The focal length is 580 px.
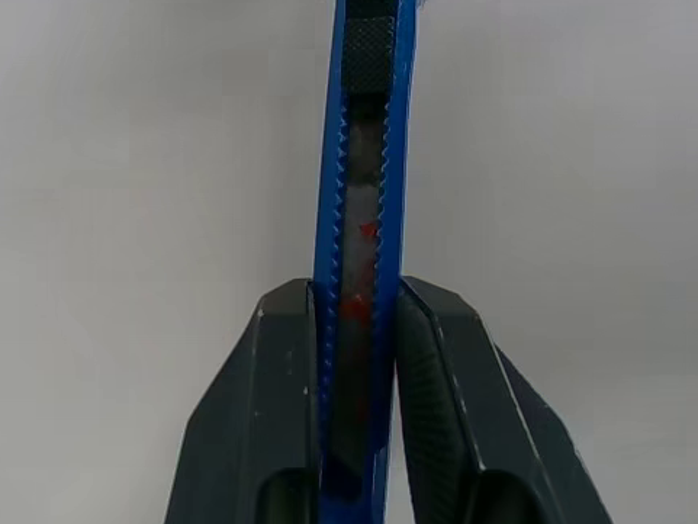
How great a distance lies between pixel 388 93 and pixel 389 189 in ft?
0.06

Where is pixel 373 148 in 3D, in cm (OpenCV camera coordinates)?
(0.4, -1.9, 9.6)

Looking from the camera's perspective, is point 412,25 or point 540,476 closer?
point 540,476

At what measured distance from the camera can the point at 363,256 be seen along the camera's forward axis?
9.3 centimetres

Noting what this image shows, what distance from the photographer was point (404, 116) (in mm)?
97

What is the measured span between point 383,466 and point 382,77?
6.4 centimetres

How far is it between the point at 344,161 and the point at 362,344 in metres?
0.03

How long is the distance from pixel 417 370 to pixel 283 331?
1.8 centimetres

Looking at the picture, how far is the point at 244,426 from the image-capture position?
63 mm

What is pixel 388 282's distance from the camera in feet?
0.30

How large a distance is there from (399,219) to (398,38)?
3.2 centimetres

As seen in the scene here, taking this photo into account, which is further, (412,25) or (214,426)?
(412,25)

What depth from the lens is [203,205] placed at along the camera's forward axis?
0.13m

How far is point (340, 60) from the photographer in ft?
0.33

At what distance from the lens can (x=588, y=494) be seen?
6.0cm

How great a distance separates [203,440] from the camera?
6.3 centimetres

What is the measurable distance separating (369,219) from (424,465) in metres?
0.04

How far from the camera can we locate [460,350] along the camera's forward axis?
0.233 feet

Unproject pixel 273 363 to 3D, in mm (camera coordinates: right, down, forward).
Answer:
(-9, 12, 69)

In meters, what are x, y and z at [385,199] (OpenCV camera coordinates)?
(0.006, -0.010, 0.095)
